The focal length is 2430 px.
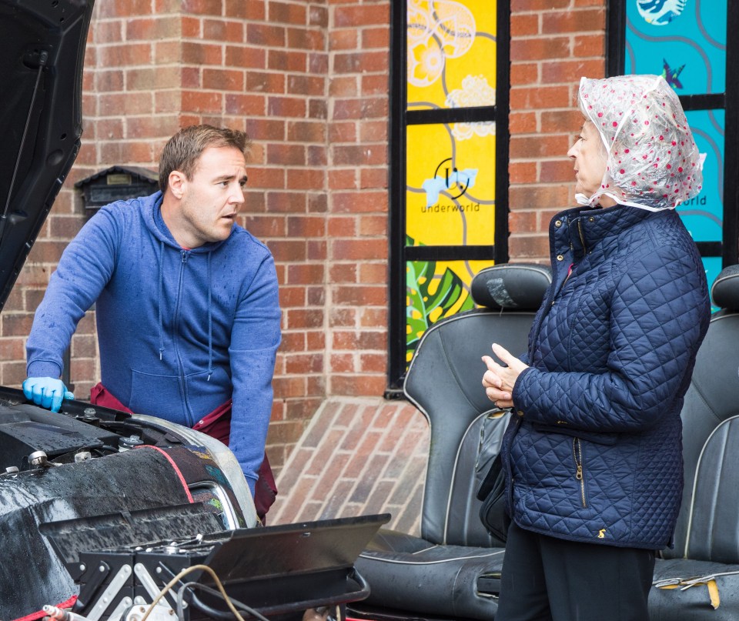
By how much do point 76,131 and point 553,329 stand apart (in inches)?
56.1

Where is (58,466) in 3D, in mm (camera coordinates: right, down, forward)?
(-698, 350, 5437)

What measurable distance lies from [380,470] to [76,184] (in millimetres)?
2056

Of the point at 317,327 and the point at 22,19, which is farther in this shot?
the point at 317,327

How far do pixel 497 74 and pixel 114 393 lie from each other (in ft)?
15.0

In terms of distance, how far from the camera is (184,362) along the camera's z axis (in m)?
7.52

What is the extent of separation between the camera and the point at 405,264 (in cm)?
1232

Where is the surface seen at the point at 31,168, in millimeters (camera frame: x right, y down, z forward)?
(-890, -373, 6384)

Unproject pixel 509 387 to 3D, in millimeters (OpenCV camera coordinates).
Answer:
(353, 193, 6100)

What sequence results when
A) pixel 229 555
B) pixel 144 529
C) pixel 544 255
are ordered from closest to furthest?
pixel 229 555 → pixel 144 529 → pixel 544 255

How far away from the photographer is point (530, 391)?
19.4 ft

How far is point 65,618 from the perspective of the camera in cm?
444

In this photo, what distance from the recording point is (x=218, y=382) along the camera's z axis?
7619 mm

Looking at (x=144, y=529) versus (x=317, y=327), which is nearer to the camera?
(x=144, y=529)

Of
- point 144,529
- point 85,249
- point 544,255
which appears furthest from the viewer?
point 544,255

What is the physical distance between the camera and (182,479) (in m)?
5.83

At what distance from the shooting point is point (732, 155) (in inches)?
428

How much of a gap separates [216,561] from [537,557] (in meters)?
2.10

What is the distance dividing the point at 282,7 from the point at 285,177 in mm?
851

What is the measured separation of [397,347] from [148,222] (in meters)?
4.91

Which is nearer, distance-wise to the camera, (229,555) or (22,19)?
(229,555)

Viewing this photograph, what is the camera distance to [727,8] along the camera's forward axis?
10820 millimetres

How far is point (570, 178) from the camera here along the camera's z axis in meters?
11.2
